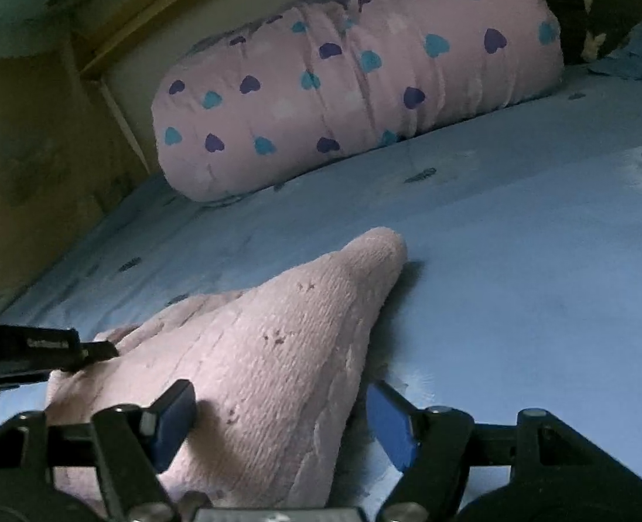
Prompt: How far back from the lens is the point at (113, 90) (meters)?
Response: 1.487 meters.

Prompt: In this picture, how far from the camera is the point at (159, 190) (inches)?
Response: 60.1 inches.

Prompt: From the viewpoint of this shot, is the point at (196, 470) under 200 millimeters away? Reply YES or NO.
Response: YES.

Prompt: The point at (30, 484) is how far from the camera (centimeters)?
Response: 5.1 centimeters.

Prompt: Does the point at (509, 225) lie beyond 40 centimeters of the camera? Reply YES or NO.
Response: NO.

